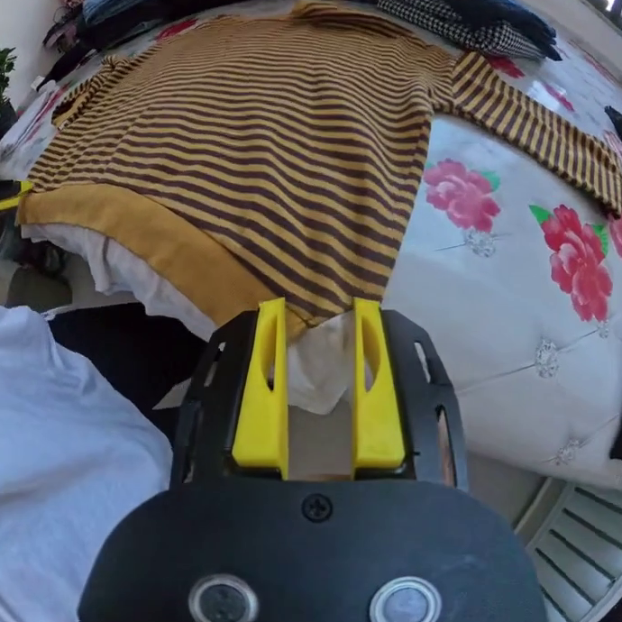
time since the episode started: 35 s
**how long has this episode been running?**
it's been running for 35 seconds.

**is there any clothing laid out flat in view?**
yes, a long-sleeved top is spread out in front of the gripper.

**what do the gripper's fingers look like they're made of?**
they look like they're made of yellow plastic.

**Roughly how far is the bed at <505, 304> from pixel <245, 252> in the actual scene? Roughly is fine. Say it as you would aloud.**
Twenty-three centimetres.

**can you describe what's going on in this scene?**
a striped mustard and dark brown top is spread out on a pale surface with pink and red flowers printed on it. a black gripper with yellow fingers is right by the top's bottom hem, and more folded clothes are stacked at the far side. there's also some white fabric at the lower left and a white slatted thing at the lower right.

